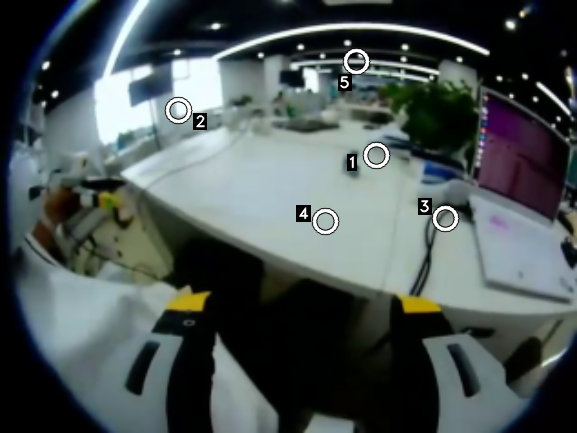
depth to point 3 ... 0.273 m
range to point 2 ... 3.408 m
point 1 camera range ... 0.549 m
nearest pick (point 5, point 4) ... point 4
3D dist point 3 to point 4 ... 0.227 m
